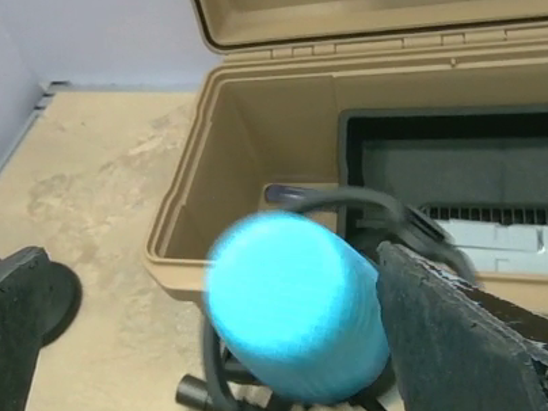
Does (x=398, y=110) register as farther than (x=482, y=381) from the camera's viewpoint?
Yes

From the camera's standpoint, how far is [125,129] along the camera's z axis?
2.659 feet

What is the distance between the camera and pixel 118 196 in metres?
0.731

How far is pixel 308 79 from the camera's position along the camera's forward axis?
21.24 inches

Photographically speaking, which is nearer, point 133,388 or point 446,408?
point 446,408

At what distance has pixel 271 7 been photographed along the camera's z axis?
554mm

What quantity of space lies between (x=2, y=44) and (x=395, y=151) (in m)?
0.643

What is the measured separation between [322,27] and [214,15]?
0.100 m

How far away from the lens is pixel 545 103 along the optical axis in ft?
1.661

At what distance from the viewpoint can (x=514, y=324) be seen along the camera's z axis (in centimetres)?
9.6

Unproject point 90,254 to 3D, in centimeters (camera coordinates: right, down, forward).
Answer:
(-21.9, 5.8, 68.3)

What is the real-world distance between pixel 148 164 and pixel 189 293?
372mm

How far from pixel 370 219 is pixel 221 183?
14.0cm

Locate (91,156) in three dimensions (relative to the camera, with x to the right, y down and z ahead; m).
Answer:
(-0.253, -0.067, 0.791)

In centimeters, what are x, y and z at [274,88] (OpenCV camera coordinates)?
(-0.1, -11.0, 55.5)

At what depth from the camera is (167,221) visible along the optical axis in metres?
0.463

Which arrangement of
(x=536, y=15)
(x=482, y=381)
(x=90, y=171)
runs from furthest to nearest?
(x=90, y=171) → (x=536, y=15) → (x=482, y=381)

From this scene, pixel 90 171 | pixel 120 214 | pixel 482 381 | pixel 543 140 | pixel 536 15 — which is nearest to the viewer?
pixel 482 381

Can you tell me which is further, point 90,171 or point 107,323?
point 90,171

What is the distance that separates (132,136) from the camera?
798 millimetres

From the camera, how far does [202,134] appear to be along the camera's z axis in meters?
0.523

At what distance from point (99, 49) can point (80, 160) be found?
176 millimetres

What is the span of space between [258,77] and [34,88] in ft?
1.808
